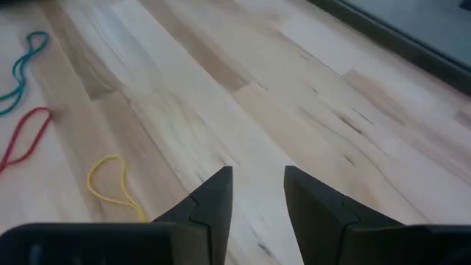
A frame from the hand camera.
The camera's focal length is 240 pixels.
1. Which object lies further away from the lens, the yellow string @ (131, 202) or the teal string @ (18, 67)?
the teal string
